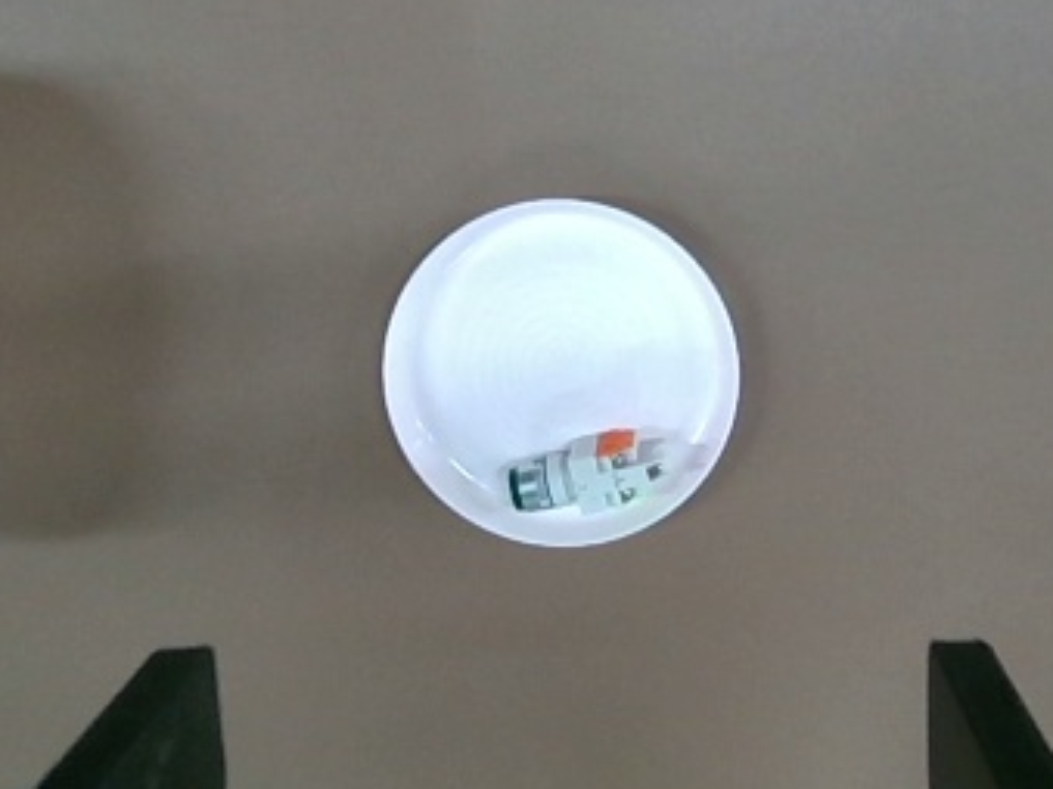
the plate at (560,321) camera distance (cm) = 62.9
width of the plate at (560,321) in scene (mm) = 185
